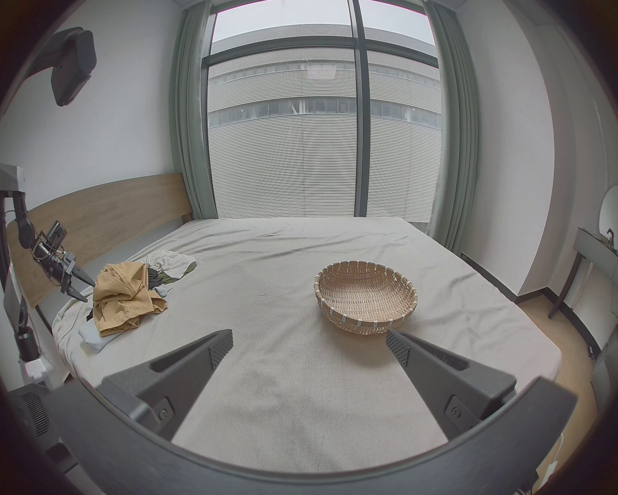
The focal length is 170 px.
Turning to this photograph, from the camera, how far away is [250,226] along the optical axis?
119.0 centimetres

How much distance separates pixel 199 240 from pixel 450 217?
2018 mm

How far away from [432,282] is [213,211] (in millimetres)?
1700

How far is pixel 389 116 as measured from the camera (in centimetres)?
106.1

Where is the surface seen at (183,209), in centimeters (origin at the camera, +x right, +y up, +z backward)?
(-115.7, 36.3, -130.5)

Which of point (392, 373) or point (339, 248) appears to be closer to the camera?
point (392, 373)

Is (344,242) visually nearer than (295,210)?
Yes

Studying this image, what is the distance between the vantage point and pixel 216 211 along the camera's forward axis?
1458mm

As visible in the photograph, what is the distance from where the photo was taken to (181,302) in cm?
46.5

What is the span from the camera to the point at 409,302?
0.374 m

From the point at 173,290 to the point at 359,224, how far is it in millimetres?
1151

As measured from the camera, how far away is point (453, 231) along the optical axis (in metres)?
1.240

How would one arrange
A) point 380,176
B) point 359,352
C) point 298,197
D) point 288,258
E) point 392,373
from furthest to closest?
point 298,197 → point 380,176 → point 288,258 → point 359,352 → point 392,373

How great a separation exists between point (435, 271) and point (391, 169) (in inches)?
40.11

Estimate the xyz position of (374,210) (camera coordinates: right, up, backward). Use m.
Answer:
(0.578, 0.333, -1.393)

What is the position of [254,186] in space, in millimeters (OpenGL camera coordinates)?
(-491, 566, -1426)

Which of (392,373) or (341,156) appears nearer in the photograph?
(392,373)

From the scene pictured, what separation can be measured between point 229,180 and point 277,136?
1.935 feet

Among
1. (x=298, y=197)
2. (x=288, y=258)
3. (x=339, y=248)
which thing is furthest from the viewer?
(x=298, y=197)

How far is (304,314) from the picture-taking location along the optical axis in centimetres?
43.1

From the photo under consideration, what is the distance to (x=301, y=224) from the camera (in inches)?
47.40

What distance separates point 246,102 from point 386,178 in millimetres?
1405

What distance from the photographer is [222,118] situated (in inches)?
46.73
